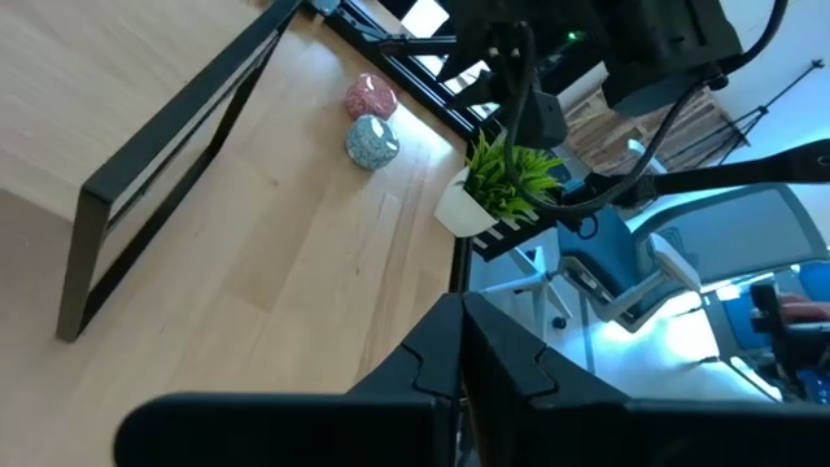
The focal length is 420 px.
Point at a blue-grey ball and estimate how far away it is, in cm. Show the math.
Location: (372, 147)
Opposite edges: (352, 124), (390, 162)
Apparent size = √((390 - 352)² + (162 - 124)²) = 54 px
Physical size ≈ 6.1 cm
Distance = focal length × physical size / apparent size = 420 × 6.1 / 54 = 47.4 cm
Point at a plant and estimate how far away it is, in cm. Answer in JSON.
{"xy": [488, 186], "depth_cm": 49.8}
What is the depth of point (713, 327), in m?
3.181
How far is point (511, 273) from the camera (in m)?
2.047
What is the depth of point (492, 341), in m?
0.076
